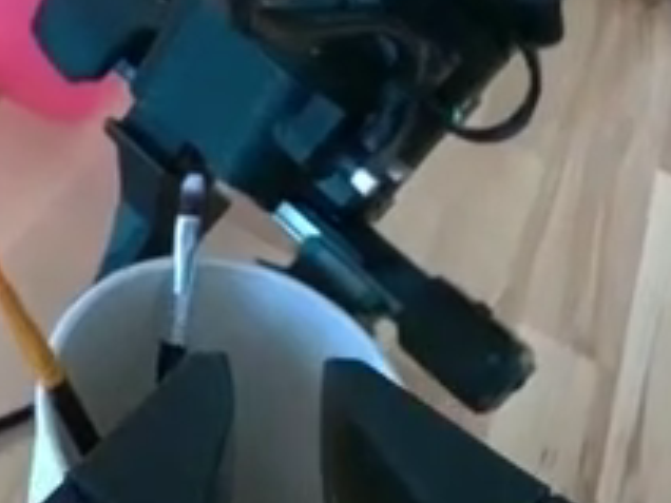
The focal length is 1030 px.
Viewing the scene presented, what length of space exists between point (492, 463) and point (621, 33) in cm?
56.9

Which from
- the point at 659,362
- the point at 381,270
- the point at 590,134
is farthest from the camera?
the point at 590,134

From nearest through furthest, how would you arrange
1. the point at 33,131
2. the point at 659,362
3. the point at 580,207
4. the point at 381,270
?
the point at 381,270 → the point at 33,131 → the point at 659,362 → the point at 580,207

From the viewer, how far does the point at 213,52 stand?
0.255m

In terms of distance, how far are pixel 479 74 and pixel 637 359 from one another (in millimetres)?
177

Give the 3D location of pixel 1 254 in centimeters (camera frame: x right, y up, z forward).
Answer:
(-11.7, -0.1, 34.7)

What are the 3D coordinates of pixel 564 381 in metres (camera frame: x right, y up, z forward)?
(0.087, -0.050, 0.414)

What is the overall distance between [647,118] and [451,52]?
0.292 metres

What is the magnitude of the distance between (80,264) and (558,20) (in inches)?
6.99

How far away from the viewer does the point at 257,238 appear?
15.74 inches

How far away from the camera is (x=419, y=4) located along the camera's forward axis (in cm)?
28.0

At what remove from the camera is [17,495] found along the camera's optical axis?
0.295 metres

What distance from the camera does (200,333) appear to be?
0.798 feet

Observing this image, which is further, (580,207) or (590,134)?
(590,134)

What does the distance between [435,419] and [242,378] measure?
0.168 meters

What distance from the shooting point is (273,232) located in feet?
1.324

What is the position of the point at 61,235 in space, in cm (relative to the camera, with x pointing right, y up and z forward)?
(-10.0, 0.6, 36.2)

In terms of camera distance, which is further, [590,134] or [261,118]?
[590,134]

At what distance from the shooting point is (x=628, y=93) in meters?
0.570

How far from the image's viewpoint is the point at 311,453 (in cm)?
25.4

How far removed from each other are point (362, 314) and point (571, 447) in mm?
136

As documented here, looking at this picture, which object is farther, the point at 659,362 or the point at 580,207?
the point at 580,207

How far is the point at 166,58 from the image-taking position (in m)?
0.261
